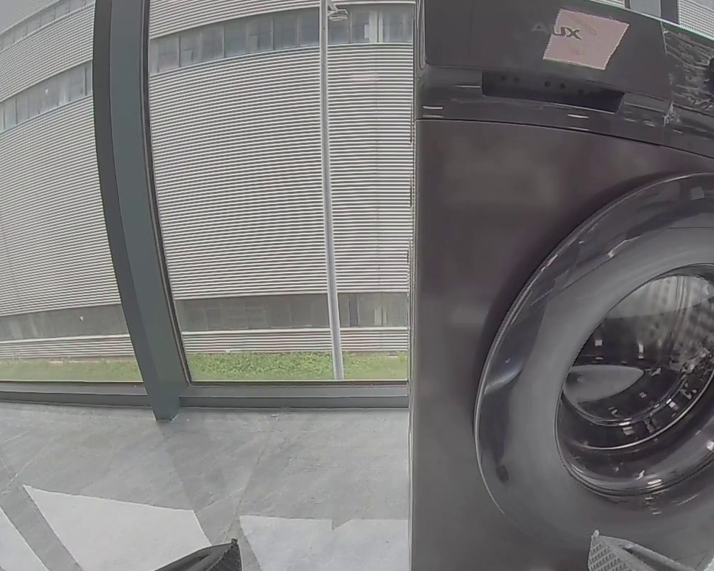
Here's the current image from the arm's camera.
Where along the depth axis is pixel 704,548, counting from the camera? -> 14.5 inches
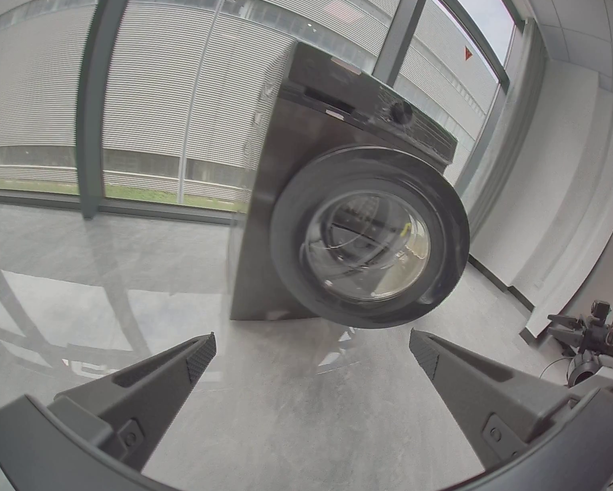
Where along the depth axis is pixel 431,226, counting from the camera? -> 16.1 inches
